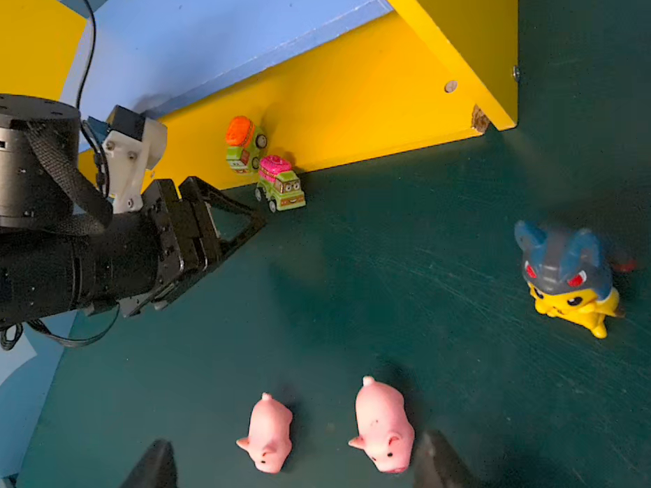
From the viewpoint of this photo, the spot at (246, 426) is 39.2 cm away.
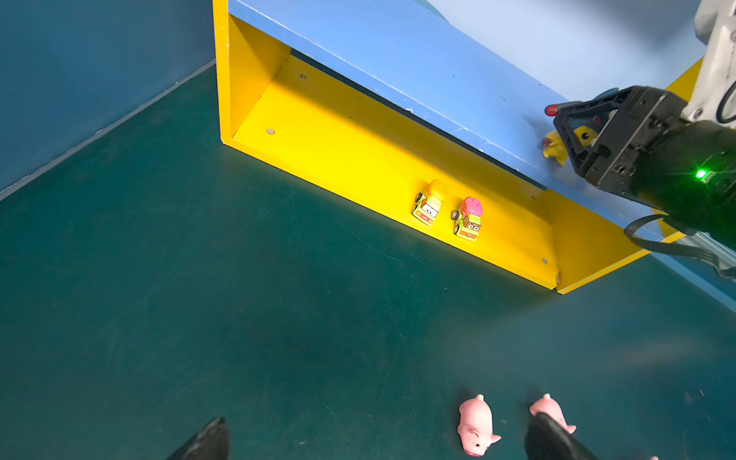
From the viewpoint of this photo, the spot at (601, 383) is 36.3 cm away.
